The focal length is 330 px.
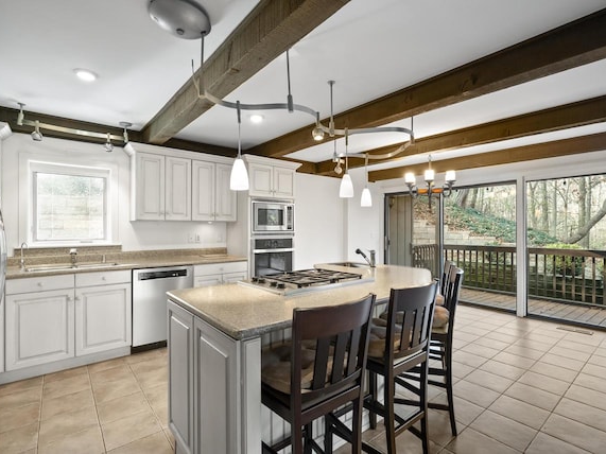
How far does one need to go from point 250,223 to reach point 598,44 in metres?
3.57

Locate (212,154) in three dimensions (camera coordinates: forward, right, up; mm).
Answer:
(4489, -1232, 995)

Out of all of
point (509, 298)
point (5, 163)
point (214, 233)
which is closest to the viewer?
point (5, 163)

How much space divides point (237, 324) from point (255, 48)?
1420mm

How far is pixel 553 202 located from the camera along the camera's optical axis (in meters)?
4.98

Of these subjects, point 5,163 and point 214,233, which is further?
point 214,233

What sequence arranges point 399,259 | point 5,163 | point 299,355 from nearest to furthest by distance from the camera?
point 299,355, point 5,163, point 399,259

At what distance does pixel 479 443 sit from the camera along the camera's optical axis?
2042 millimetres

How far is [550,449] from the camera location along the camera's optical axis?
6.49ft

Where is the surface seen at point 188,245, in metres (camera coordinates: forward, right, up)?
(4.44, -1.55, -0.25)

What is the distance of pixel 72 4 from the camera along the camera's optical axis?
1.71 metres

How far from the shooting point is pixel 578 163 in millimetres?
4337

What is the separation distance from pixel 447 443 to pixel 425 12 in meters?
2.54

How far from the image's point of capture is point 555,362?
3232 mm

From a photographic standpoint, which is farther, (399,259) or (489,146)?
(399,259)

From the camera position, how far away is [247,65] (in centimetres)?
192

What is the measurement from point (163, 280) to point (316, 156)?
2.91 meters

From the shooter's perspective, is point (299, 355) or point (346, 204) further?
point (346, 204)

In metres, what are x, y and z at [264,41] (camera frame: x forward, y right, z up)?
(1.69, -0.20, 0.96)

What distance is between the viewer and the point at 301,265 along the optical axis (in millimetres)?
5502

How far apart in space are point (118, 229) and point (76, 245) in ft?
1.44

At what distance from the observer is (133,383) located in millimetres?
2894

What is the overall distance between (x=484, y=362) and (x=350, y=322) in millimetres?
2683
